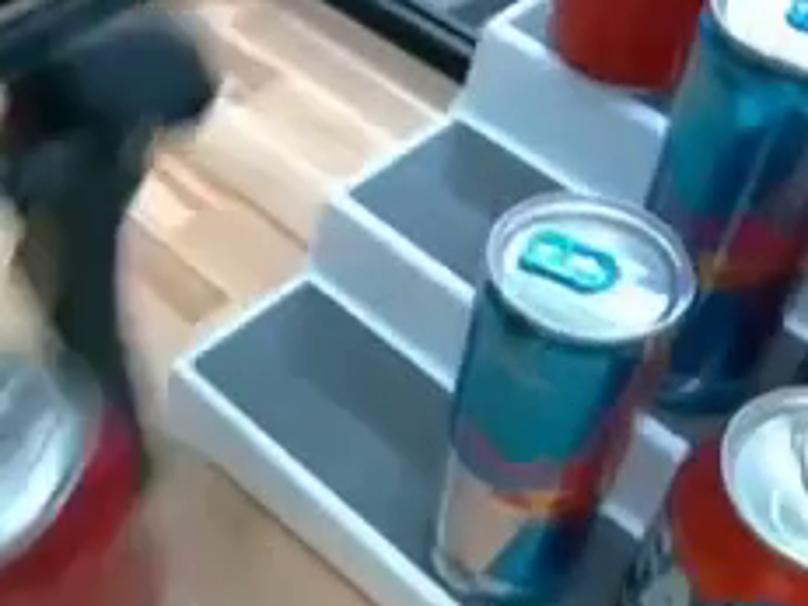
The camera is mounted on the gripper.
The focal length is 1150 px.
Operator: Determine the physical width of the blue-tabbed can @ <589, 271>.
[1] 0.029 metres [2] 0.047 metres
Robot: 2
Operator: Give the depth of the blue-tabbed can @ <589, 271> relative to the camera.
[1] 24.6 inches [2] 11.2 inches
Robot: 2
